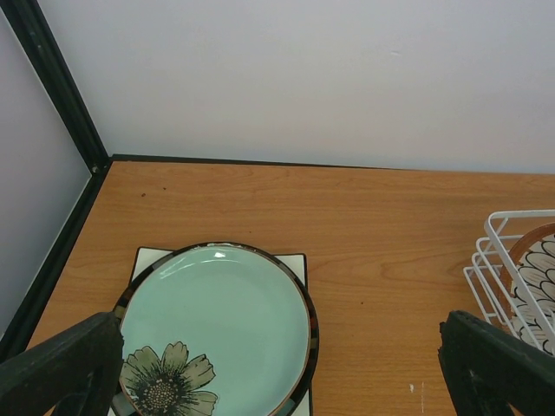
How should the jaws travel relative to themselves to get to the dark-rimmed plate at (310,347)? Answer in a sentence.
Relative to the jaws and in their own frame, the dark-rimmed plate at (310,347) is 3.3 centimetres right, 20.0 centimetres down and 18.2 centimetres forward.
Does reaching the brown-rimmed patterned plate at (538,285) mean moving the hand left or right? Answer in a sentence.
In this image, the brown-rimmed patterned plate at (538,285) sits on the gripper's right.
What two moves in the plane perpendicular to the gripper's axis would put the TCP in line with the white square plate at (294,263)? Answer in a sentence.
The in-plane displacement from the gripper axis to the white square plate at (294,263) amounts to 2.0 centimetres right and 16.7 centimetres down.
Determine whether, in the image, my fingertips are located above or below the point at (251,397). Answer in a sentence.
The fingertips appear above the point at (251,397) in the image.
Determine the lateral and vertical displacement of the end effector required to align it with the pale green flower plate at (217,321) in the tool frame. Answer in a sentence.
In the tool frame, pointing the fingers straight at the pale green flower plate at (217,321) calls for a shift of 6.7 centimetres left and 19.8 centimetres down.
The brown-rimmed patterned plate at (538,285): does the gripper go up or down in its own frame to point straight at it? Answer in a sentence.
For pointing at the brown-rimmed patterned plate at (538,285), the required vertical shift in the gripper's frame is down.
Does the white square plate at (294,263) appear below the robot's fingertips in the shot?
No.
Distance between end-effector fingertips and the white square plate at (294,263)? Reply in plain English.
Distance from the fingertips to the white square plate at (294,263): 33.1 centimetres.
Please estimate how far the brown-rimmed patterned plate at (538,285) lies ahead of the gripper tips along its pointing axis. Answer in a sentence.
Depth-wise, along the approach, the brown-rimmed patterned plate at (538,285) lies in front of the fingers by 23.1 centimetres.
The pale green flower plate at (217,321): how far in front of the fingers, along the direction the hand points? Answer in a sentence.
The axial distance from the jaws to the pale green flower plate at (217,321) is 21.6 centimetres.
